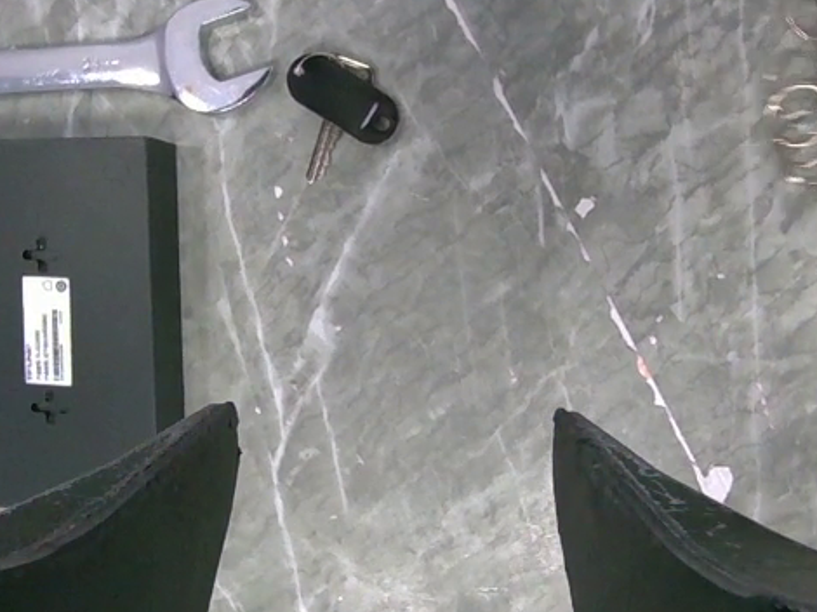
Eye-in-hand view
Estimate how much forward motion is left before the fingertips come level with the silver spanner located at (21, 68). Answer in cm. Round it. Moving straight along its axis, the tool tip reaches the level of the silver spanner located at (21, 68) after 21 cm.
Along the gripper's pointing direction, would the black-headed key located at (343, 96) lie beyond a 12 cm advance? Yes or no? yes
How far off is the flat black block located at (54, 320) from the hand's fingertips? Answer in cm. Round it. From the fingertips, the distance to the flat black block located at (54, 320) comes to 22 cm.
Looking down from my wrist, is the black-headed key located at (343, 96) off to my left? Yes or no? yes
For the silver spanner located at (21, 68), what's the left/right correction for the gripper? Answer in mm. Lining my fingers up with the silver spanner located at (21, 68) takes a sideways move of 171 mm left.
